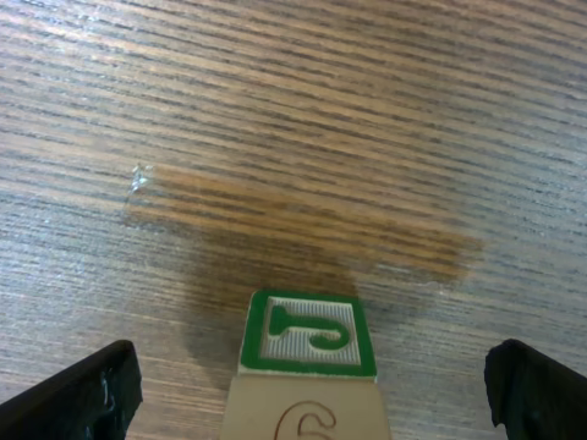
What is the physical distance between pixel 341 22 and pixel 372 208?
43 mm

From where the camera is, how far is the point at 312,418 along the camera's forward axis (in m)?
0.076

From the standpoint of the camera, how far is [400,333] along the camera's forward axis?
0.374ft

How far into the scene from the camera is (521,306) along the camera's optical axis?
109 millimetres

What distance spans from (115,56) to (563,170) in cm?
10.7

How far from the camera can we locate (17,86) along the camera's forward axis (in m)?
0.091

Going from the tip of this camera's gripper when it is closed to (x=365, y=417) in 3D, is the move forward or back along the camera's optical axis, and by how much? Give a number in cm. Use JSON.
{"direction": "back", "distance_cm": 1.7}

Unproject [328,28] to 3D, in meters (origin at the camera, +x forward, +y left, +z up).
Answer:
(0.083, -0.007, 0.040)

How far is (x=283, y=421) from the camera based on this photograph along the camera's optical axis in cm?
7.5

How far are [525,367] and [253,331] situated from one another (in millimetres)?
60

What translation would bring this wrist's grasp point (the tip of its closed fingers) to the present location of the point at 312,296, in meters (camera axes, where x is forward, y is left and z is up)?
(0.013, 0.000, 0.013)

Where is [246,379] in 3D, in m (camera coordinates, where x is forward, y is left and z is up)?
(0.083, 0.010, -0.033)

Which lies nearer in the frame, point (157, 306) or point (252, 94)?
point (252, 94)

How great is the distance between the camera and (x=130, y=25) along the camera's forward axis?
85 mm

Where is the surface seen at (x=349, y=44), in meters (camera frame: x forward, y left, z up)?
(0.084, -0.012, 0.038)

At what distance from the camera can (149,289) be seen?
111mm

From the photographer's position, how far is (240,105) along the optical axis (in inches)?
3.56

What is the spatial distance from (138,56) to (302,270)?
0.208 feet

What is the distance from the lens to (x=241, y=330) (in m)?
0.115

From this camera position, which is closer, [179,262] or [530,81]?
[530,81]

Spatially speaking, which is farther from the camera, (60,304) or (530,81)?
(60,304)

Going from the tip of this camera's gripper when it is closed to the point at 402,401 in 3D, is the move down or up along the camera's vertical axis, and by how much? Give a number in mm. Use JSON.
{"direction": "down", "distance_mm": 24}

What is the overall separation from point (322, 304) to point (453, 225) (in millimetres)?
40

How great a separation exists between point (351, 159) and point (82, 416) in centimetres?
7.6

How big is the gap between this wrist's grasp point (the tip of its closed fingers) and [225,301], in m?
0.031
